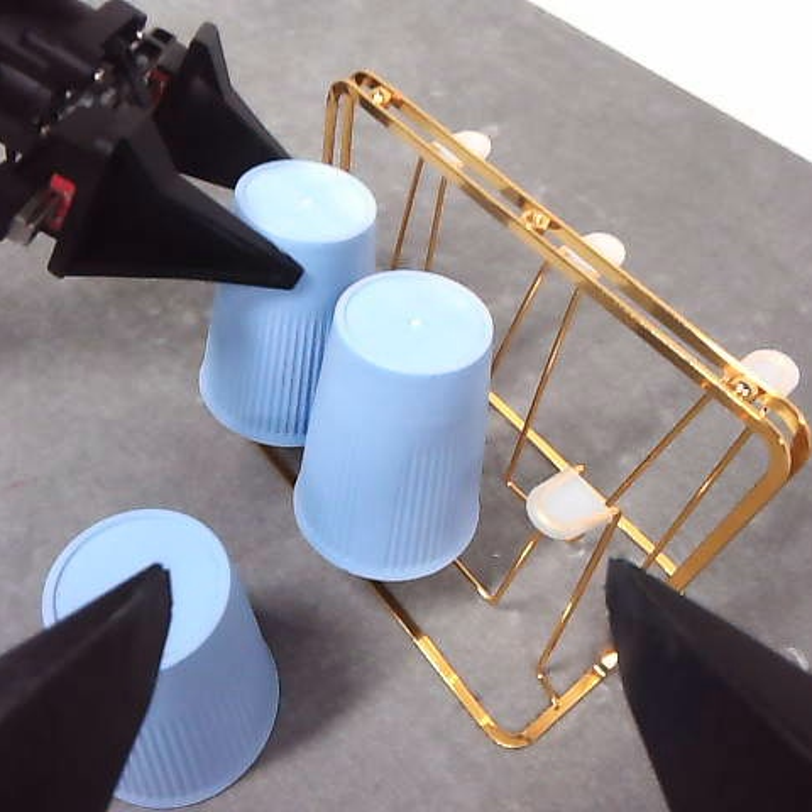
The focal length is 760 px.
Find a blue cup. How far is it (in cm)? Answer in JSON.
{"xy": [388, 486], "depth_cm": 28.3}
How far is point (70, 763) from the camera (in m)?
0.092
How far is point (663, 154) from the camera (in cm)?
62.0
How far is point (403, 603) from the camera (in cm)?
35.8
